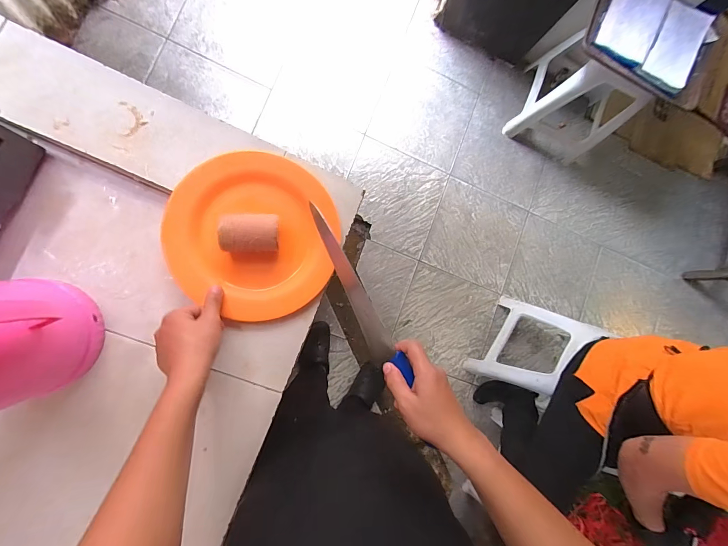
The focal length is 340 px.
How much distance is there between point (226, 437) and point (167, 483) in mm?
160

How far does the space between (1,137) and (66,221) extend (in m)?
0.118

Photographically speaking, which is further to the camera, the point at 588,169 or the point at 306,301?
the point at 588,169

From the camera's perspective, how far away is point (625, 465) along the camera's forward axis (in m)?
0.734

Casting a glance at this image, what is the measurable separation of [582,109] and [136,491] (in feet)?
5.986

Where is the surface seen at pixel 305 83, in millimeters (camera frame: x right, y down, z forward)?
(-224, -722, 1275)

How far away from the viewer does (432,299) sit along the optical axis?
1338mm

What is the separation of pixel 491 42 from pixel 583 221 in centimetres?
83.3

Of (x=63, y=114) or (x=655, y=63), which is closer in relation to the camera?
(x=63, y=114)

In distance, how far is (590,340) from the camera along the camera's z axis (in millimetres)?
940

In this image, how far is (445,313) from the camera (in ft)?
4.406

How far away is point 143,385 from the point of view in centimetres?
49.7

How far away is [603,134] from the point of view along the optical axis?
48.16 inches

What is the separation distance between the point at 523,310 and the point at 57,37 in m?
1.802

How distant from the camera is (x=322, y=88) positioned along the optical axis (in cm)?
129.1

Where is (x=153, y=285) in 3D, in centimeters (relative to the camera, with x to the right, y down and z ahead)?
(-31.1, 1.9, 49.6)

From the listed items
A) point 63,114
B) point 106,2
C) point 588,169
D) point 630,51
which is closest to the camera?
point 63,114

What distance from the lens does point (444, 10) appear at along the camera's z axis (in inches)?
51.57

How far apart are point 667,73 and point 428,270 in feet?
3.108

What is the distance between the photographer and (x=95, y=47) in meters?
1.125

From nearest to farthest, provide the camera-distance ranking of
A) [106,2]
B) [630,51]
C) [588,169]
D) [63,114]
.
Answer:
[63,114] → [630,51] → [106,2] → [588,169]

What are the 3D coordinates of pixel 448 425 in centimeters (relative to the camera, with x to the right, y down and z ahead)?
(9.6, 17.3, 38.1)
